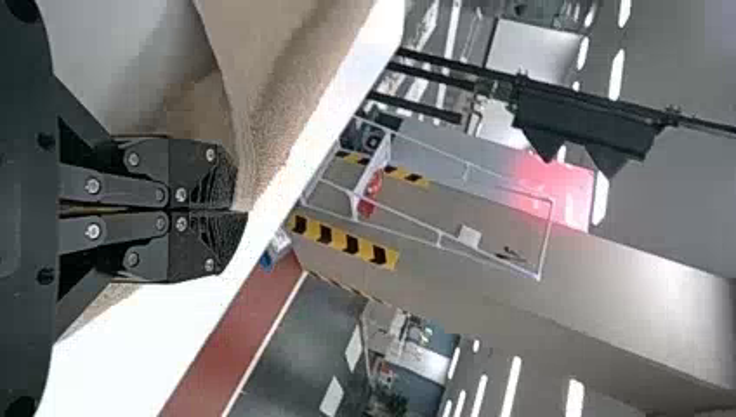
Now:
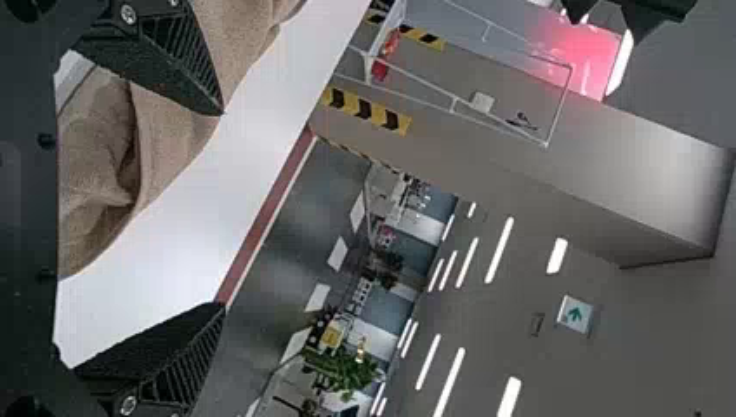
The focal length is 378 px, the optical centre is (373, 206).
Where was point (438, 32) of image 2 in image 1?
[421, 172]
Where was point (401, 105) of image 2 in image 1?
[388, 240]
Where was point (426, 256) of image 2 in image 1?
[432, 397]
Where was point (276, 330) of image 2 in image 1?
out of view
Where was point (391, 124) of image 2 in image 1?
[379, 259]
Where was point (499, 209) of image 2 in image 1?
[500, 347]
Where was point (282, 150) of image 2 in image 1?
[216, 307]
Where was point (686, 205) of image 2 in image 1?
[703, 342]
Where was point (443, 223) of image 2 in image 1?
[448, 358]
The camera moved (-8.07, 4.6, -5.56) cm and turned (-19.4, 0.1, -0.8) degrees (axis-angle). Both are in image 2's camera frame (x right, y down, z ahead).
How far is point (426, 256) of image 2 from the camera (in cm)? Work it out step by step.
Same point in image 1: (432, 397)
Lens distortion: small
With the camera's turn undone = (432, 397) rotated by (19.4, -0.1, 0.8) degrees = (424, 256)
Shift in x = 424 − 426 = -2 px, too small to triangulate
Depth by eye ≈ 1493.2 cm
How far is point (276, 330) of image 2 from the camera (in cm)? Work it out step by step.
Same point in image 1: out of view, so can't triangulate
Depth by eye ≈ 508.6 cm
